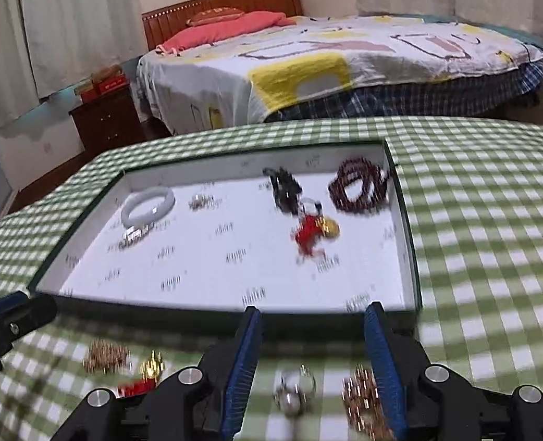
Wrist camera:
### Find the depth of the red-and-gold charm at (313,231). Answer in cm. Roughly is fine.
25

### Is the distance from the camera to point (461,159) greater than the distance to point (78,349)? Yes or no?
yes

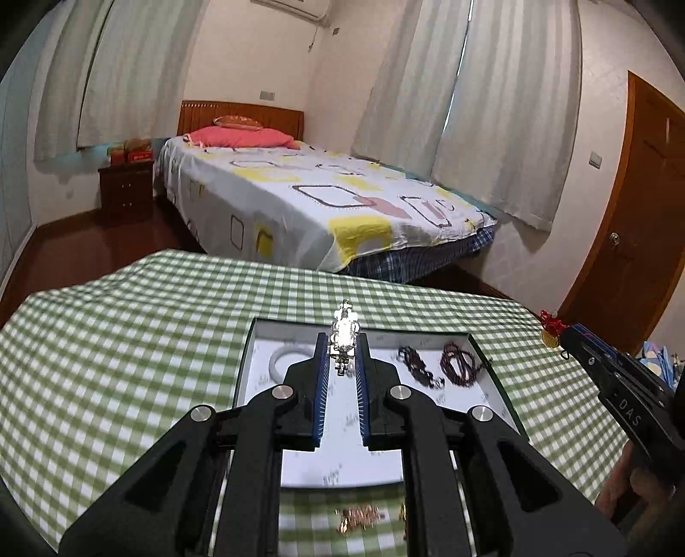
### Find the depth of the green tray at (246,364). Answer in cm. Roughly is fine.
28

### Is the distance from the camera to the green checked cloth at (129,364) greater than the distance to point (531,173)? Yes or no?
no

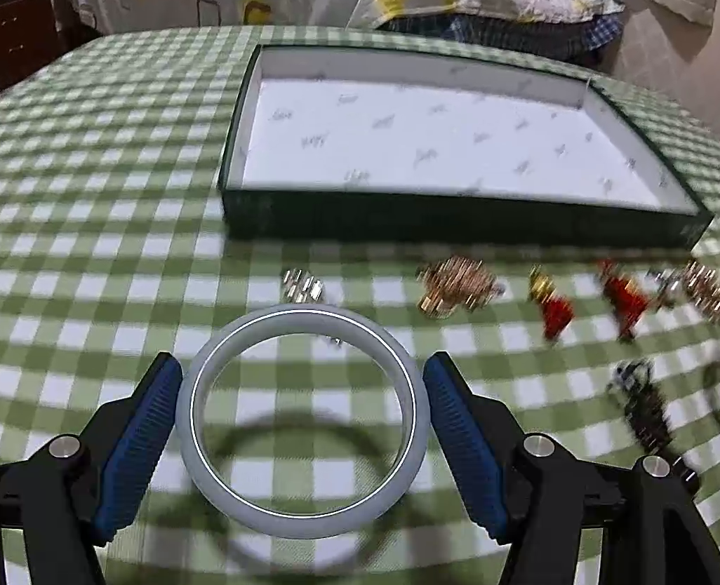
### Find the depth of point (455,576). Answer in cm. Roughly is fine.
13

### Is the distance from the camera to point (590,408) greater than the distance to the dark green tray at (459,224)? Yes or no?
no

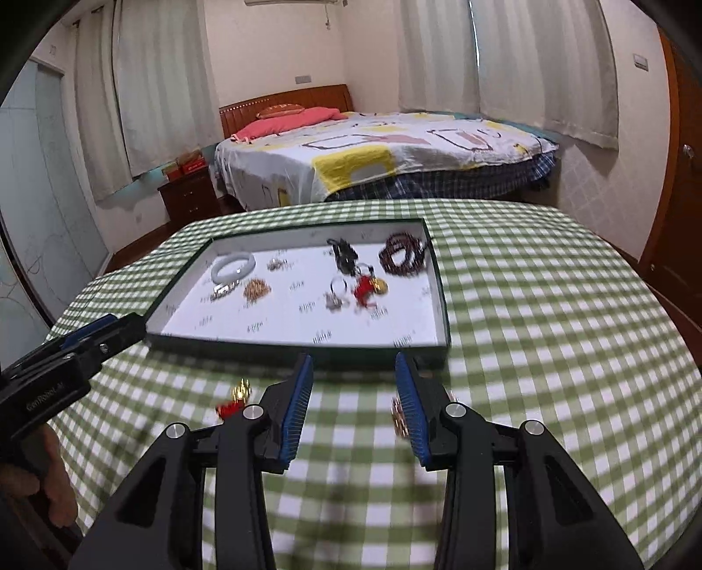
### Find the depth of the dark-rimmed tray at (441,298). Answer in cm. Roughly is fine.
22

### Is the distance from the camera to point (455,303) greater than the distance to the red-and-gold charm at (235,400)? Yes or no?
yes

